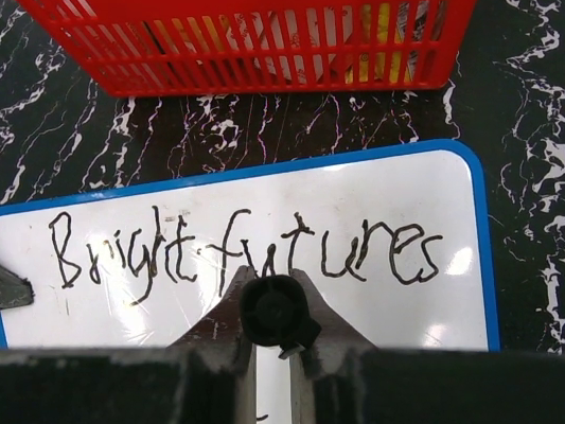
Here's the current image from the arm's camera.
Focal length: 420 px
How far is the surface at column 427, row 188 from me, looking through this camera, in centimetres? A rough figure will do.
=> 21 cm.
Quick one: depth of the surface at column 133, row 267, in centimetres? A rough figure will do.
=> 24 cm.
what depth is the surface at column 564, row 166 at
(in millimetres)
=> 349 mm.
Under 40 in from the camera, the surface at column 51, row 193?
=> Yes.
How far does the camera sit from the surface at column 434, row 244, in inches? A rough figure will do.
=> 8 in.
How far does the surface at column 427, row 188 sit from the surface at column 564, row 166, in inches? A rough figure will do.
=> 8 in.
